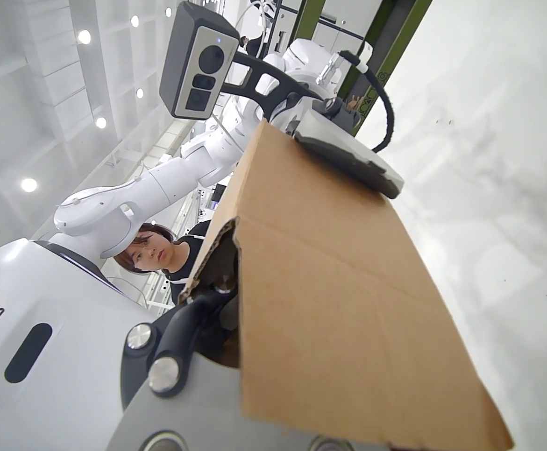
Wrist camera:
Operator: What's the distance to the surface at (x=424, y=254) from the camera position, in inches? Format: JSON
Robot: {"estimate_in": 10.7}
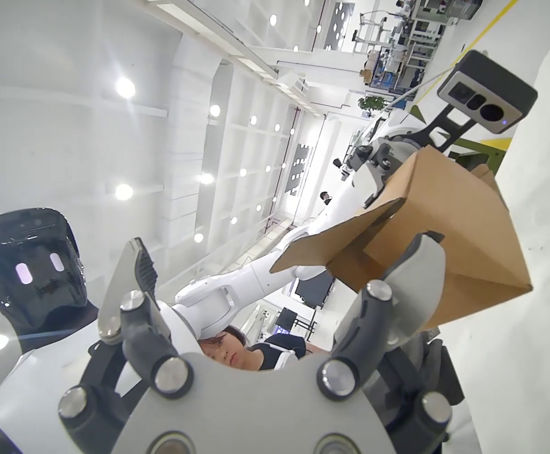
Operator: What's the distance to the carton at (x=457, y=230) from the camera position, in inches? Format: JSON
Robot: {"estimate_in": 4.3}
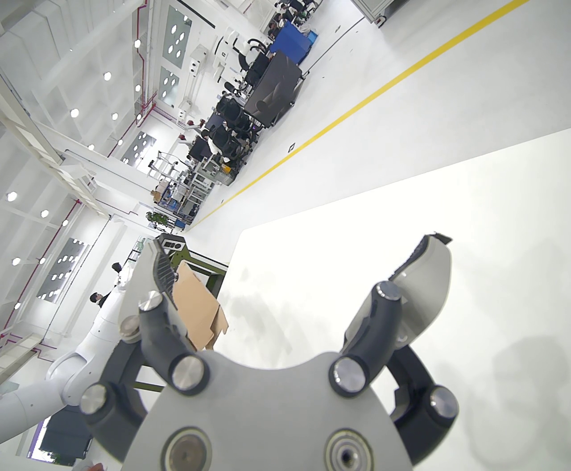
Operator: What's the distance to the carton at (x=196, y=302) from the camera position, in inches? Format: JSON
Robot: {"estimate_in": 16.4}
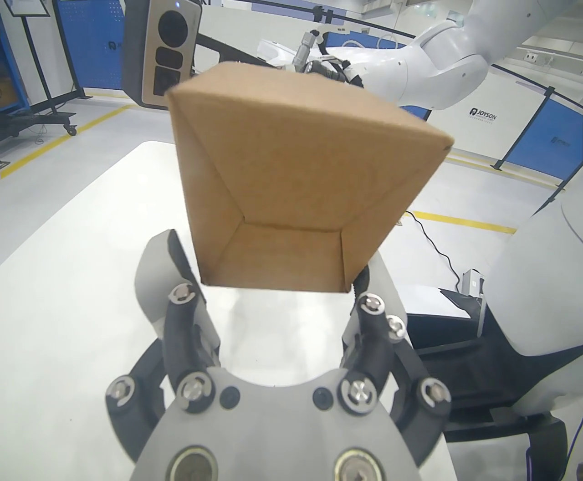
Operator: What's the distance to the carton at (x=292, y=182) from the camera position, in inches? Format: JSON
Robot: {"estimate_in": 2.7}
